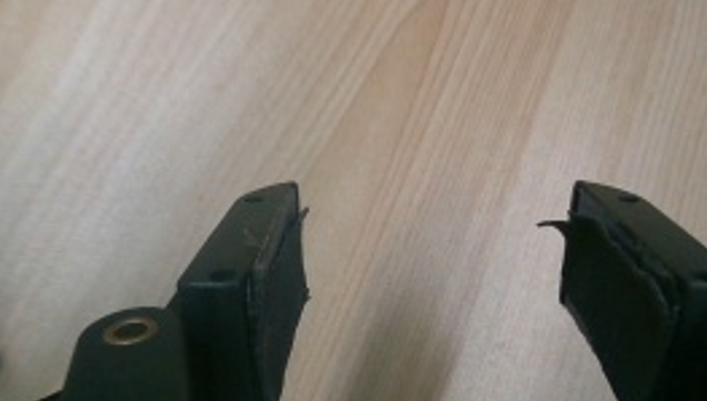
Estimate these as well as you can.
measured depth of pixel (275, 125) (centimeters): 15.3
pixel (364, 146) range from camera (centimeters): 15.4
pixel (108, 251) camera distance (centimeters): 13.8
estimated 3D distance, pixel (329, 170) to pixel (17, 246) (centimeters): 7.3
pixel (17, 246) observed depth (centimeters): 13.7
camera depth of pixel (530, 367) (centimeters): 13.7
